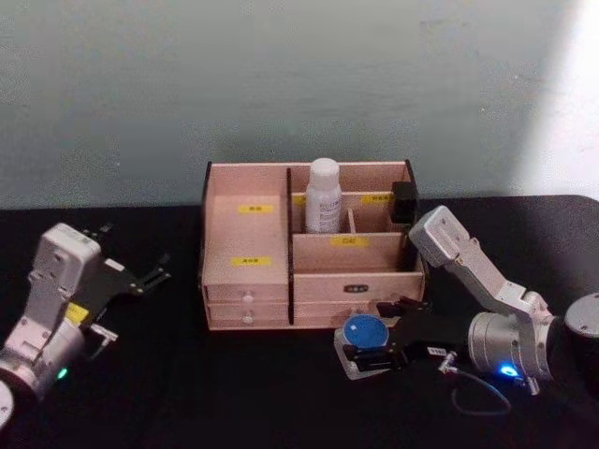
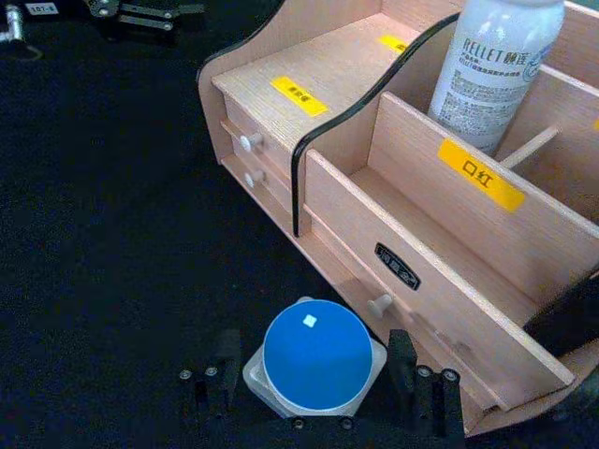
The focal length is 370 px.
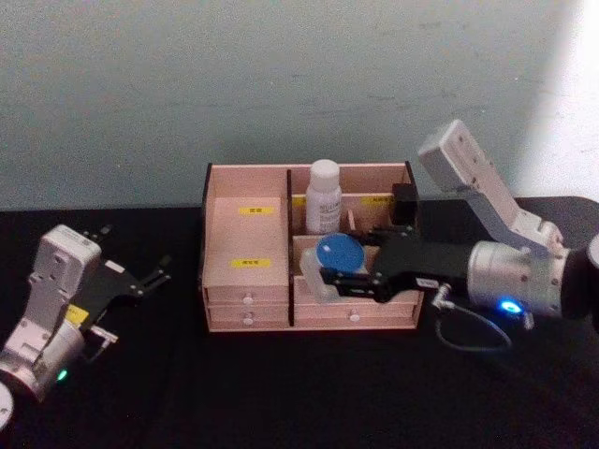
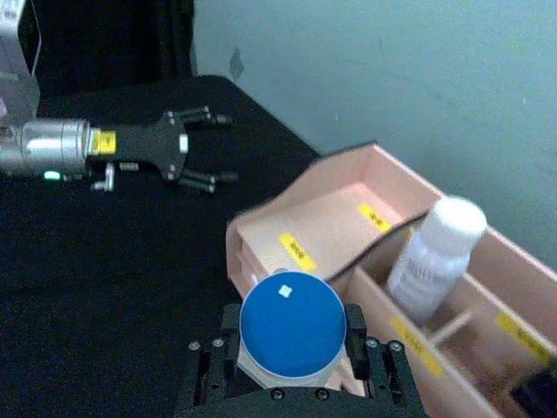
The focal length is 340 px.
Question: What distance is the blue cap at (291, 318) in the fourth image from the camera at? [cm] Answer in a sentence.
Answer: From the lens, the blue cap at (291, 318) in the fourth image is about 15.6 cm away.

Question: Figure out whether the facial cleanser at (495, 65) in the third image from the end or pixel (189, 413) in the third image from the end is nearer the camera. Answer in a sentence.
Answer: Weighing pixel (189, 413) in the third image from the end against the facial cleanser at (495, 65) in the third image from the end for camera distance, the nearer is pixel (189, 413) in the third image from the end.

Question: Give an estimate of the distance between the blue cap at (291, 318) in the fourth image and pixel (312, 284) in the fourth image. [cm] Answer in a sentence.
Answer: The vector from the blue cap at (291, 318) in the fourth image to pixel (312, 284) in the fourth image has a length of 1.9 cm.

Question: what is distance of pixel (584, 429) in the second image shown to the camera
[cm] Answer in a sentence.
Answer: From the look of it, pixel (584, 429) in the second image shown is 20.5 cm from the camera.

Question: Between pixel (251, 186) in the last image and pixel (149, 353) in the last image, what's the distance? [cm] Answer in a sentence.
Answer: The real-world distance between pixel (251, 186) in the last image and pixel (149, 353) in the last image is approximately 28.3 cm.

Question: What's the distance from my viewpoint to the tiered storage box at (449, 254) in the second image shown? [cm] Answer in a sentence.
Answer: Looking through the camera, the tiered storage box at (449, 254) in the second image shown is about 22.1 cm away.

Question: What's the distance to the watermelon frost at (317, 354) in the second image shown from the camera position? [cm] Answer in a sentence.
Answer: Relative to the camera, the watermelon frost at (317, 354) in the second image shown sits at a depth of 17.7 cm.

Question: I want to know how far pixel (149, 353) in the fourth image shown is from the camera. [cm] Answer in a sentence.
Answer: The range from the camera to pixel (149, 353) in the fourth image shown is 32.8 cm.

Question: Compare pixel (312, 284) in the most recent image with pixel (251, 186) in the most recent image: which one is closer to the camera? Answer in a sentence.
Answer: Comparing how far pixel (312, 284) in the most recent image and pixel (251, 186) in the most recent image are from the camera, the nearer is pixel (312, 284) in the most recent image.

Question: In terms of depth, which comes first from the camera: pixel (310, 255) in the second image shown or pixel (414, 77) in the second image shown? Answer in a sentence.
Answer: Between pixel (414, 77) in the second image shown and pixel (310, 255) in the second image shown, the nearer to the camera turns out to be pixel (414, 77) in the second image shown.

